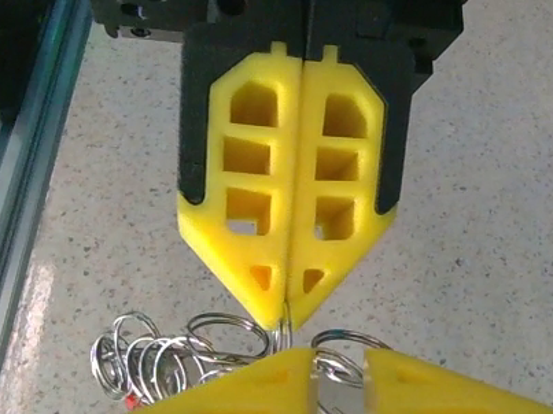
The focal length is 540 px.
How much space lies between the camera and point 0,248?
1.153 feet

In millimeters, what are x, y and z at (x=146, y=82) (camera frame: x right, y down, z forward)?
(-102, -99, 431)

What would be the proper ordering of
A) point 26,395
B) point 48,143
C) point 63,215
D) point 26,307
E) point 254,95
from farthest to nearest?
1. point 48,143
2. point 63,215
3. point 26,307
4. point 26,395
5. point 254,95

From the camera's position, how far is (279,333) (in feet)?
0.42

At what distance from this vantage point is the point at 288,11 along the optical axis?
0.12m

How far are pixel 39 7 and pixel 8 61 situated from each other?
0.06m

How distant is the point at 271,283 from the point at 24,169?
0.31m

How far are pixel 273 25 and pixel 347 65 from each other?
0.02 metres

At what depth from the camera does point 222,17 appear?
4.65 inches

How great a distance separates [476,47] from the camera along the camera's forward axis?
1.596 ft

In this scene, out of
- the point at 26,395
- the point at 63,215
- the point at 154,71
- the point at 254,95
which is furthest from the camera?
the point at 154,71

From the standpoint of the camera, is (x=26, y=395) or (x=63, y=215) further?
(x=63, y=215)

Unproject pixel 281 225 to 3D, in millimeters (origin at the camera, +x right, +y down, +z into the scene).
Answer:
(1, 4, 120)

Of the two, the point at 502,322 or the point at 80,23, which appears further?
the point at 80,23

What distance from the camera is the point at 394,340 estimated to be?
0.34m

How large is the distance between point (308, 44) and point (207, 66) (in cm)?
2.2

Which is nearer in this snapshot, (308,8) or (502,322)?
(308,8)

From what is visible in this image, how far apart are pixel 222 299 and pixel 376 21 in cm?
25.2

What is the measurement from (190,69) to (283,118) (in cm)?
2.2

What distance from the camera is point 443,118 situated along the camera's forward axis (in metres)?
0.44

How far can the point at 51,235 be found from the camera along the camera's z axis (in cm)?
35.9

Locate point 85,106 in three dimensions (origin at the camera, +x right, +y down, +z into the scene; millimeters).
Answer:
(-142, -76, 414)

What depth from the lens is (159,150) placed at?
0.40 m
